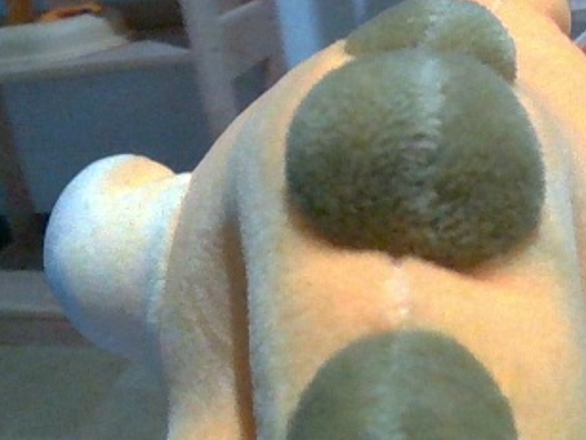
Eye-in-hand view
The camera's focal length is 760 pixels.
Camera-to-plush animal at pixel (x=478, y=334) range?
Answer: Around 7.0 cm.
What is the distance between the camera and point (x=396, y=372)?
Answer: Estimated at 6.6 cm.
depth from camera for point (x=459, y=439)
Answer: It's 6.3 cm away.
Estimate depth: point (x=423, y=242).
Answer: That's 7.1 cm.
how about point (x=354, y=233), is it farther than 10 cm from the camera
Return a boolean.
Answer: false
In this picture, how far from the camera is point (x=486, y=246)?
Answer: 7.2 cm from the camera.
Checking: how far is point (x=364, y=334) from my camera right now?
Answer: 6.9 cm or so.
